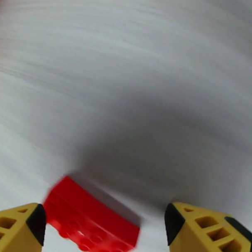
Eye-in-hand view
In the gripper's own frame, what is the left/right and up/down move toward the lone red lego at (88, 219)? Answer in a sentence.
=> Go 0.014 metres left and 0.003 metres down.
